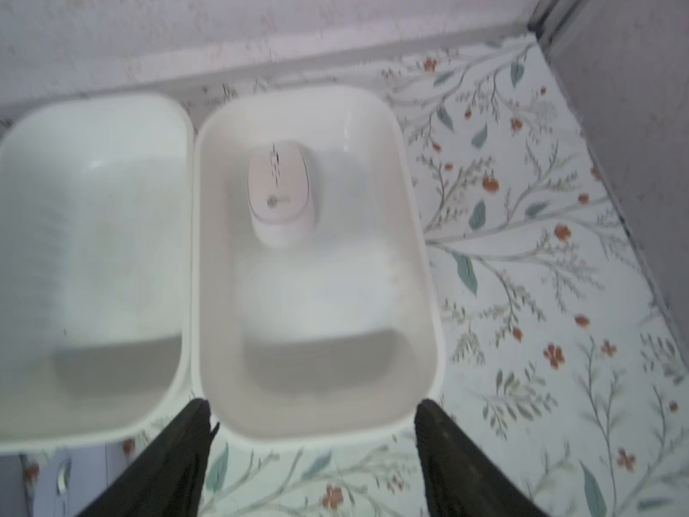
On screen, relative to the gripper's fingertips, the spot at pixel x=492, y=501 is lower.
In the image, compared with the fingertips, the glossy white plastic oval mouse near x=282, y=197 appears higher.
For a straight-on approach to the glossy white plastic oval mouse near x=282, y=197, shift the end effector 2.8 cm left and 1.6 cm up.
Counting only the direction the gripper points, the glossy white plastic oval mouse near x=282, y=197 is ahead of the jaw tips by 18.2 cm.
